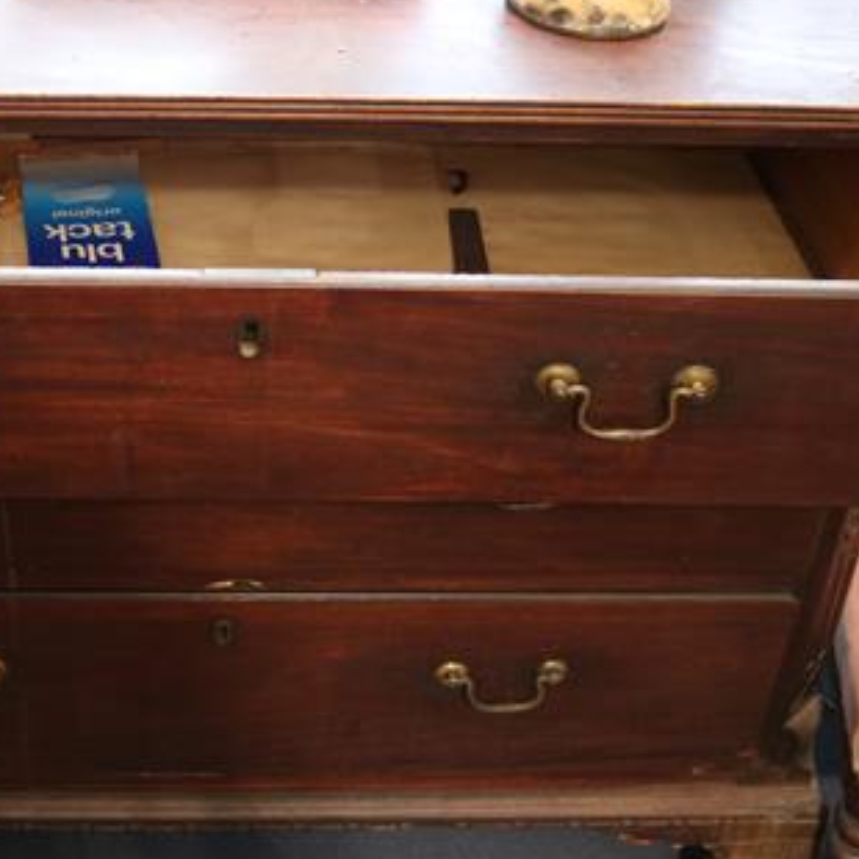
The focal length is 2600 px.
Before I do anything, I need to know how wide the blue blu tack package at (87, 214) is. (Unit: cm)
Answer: ~9.5 cm
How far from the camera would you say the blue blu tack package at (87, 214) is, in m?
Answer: ~1.771 m
